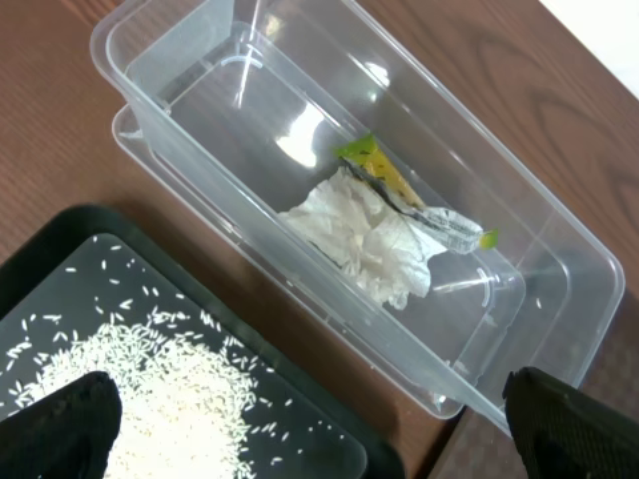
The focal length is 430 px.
1. Is the black tray at column 330, row 445 to your left, gripper-wise?
no
2. Distance from the jaw tips to the white tissue at column 366, row 237 along the approach axis? Use cm.
19.6
3. Is the gripper lined up with the white tissue at column 366, row 237 to within 3 centimetres?
no
4. Let me know the depth of the black tray at column 330, row 445. Use cm.
30.1
5. Homework: in the wrist camera image, how far above or below the gripper axis is the black tray at column 330, row 445? Use cm. Use signs: + is up.
-18.9
